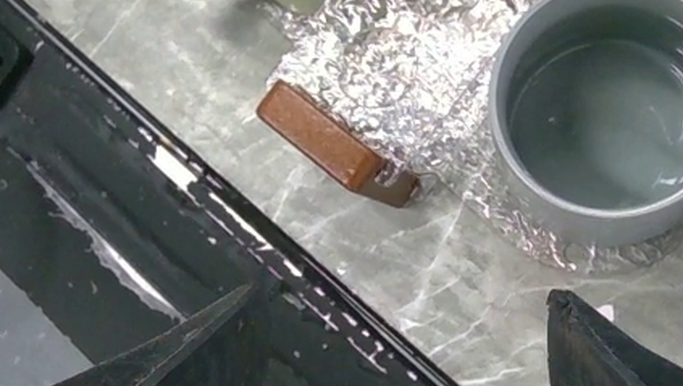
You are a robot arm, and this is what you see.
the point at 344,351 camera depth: 36.0 cm
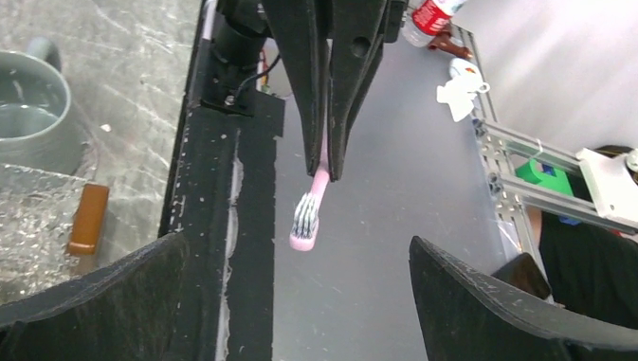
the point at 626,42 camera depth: 120.5 cm
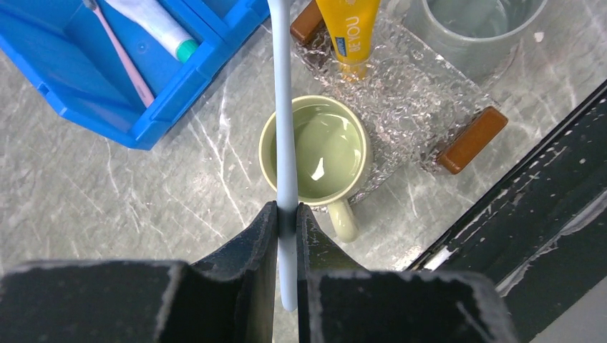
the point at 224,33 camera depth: 30.7 cm
